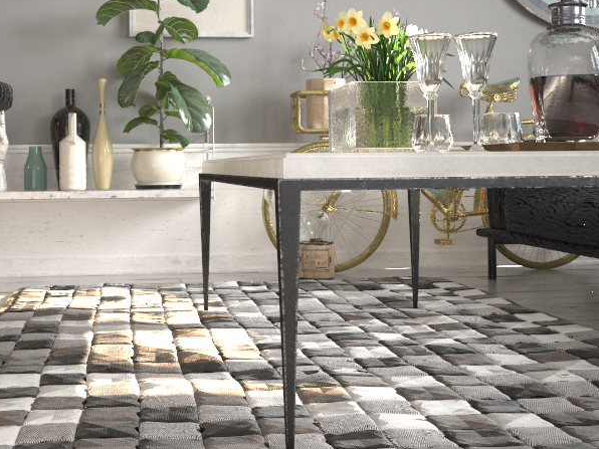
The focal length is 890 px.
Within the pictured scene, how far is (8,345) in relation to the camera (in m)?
2.32

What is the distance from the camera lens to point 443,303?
10.0 feet

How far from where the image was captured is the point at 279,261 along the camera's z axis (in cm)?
145

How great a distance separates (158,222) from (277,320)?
1507 millimetres

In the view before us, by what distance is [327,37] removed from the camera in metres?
2.24

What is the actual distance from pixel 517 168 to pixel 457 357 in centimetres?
83

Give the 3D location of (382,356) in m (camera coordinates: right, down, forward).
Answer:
(0.20, 0.32, 2.26)

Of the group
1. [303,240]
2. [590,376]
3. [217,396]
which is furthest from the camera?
[303,240]

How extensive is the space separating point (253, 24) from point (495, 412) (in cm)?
275

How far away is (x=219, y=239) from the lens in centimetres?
415

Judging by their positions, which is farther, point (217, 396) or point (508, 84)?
point (508, 84)

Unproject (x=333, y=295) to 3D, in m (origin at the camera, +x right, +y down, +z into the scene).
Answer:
(0.12, 0.25, 3.25)

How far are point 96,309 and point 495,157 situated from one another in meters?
1.78

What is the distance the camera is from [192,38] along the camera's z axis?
4002 mm

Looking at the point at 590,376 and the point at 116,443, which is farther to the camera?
the point at 590,376

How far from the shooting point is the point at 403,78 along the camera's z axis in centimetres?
220

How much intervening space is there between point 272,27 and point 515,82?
1130mm

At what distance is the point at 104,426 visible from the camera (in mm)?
1585

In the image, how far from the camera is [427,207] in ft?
14.3

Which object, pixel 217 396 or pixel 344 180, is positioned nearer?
pixel 344 180

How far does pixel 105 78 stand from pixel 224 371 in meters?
2.09

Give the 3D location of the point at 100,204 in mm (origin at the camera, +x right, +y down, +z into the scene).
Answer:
(-917, -91, 4033)

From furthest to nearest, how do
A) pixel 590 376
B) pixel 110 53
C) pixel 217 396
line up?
pixel 110 53 > pixel 590 376 > pixel 217 396
